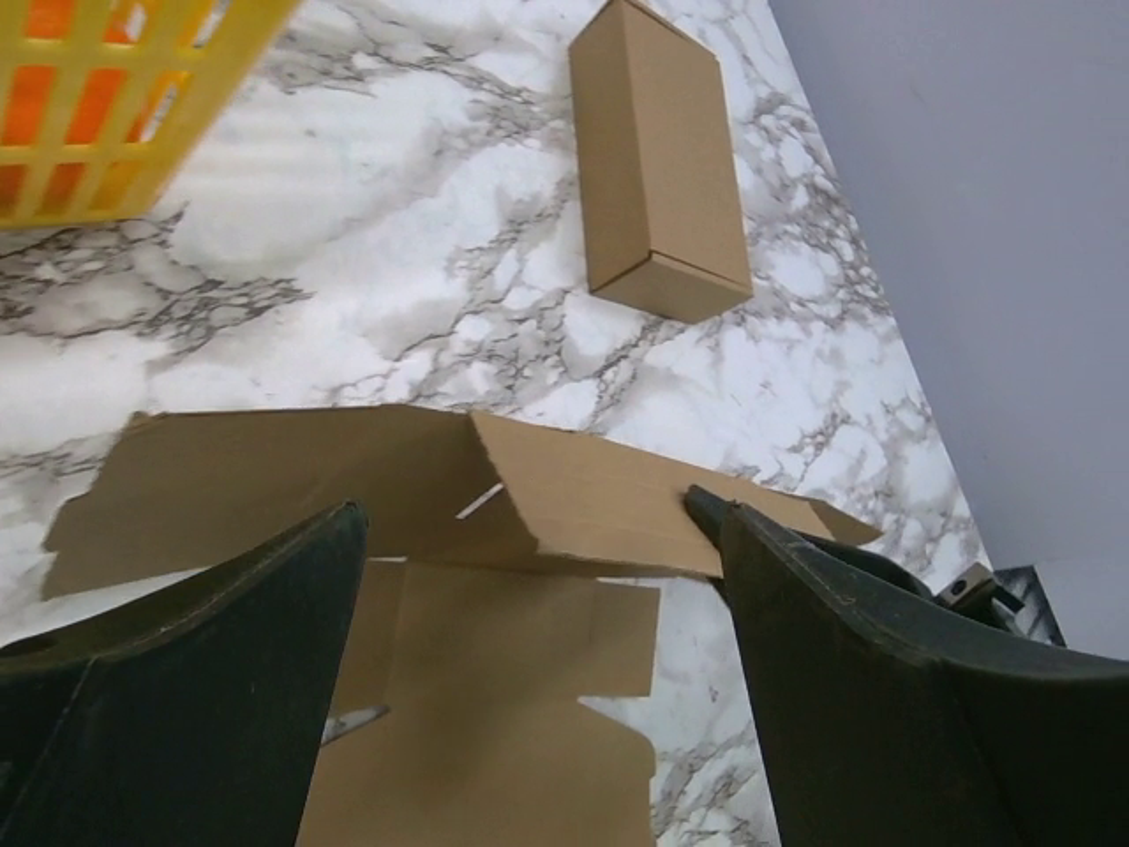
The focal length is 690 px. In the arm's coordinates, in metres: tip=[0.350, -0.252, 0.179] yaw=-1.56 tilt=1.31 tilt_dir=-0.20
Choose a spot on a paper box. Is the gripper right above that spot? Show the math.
Paper box: at (477, 530)
Spot straight below the gripper: (303, 596)
Gap right in the image ≈ 0.049 m
Gap up in the image ≈ 0.025 m
Image right, in the arm's axes = (cos(yaw), sin(yaw)) = (cos(-1.56), sin(-1.56)) = (0.011, -1.000)
Image up, in the arm's axes = (-sin(yaw), cos(yaw)) = (1.000, 0.011)
Move = gap right * image right + gap up * image up = 0.049 * (0.011, -1.000) + 0.025 * (1.000, 0.011) = (0.026, -0.049) m
Goal = tip + move = (0.350, -0.252) + (0.026, -0.049) = (0.376, -0.301) m
Distance to move = sqrt(0.026^2 + (-0.049)^2) = 0.055 m
Lined up (within 0.02 m)? 0.055 >= 0.02, so no
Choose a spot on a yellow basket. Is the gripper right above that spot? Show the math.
Yellow basket: at (159, 124)
Spot straight below the gripper: (303, 596)
Gap right in the image ≈ -0.085 m
Gap up in the image ≈ 0.122 m
Image right, in the arm's axes = (cos(yaw), sin(yaw)) = (cos(-1.56), sin(-1.56)) = (0.011, -1.000)
Image up, in the arm's axes = (-sin(yaw), cos(yaw)) = (1.000, 0.011)
Move = gap right * image right + gap up * image up = -0.085 * (0.011, -1.000) + 0.122 * (1.000, 0.011) = (0.121, 0.086) m
Goal = tip + move = (0.350, -0.252) + (0.121, 0.086) = (0.471, -0.166) m
Distance to move = sqrt(0.121^2 + 0.086^2) = 0.148 m
Lined up (within 0.02 m)? 0.148 >= 0.02, so no
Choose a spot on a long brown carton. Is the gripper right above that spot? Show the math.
Long brown carton: at (653, 159)
Spot straight below the gripper: (303, 596)
Gap right in the image ≈ 0.145 m
Gap up in the image ≈ 0.249 m
Image right, in the arm's axes = (cos(yaw), sin(yaw)) = (cos(-1.56), sin(-1.56)) = (0.011, -1.000)
Image up, in the arm's axes = (-sin(yaw), cos(yaw)) = (1.000, 0.011)
Move = gap right * image right + gap up * image up = 0.145 * (0.011, -1.000) + 0.249 * (1.000, 0.011) = (0.251, -0.142) m
Goal = tip + move = (0.350, -0.252) + (0.251, -0.142) = (0.601, -0.394) m
Distance to move = sqrt(0.251^2 + (-0.142)^2) = 0.288 m
Lined up (within 0.02 m)? 0.288 >= 0.02, so no
